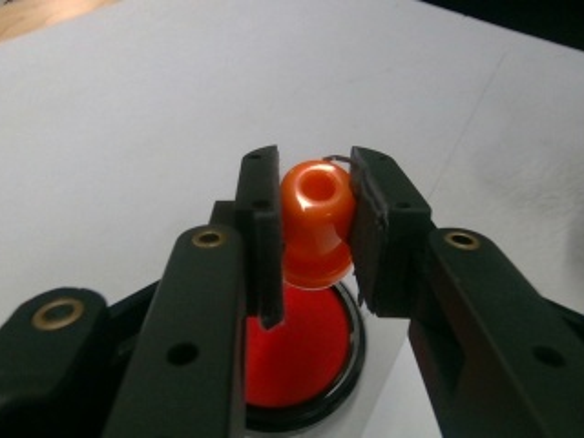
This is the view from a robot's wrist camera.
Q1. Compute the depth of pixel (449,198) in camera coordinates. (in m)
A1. 0.216

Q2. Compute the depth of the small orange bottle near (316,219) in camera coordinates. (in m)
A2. 0.098

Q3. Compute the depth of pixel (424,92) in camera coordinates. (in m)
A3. 0.288

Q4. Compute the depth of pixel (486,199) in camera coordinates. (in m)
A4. 0.219

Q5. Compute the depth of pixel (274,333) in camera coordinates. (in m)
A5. 0.140

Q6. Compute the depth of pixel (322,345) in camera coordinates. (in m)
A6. 0.138

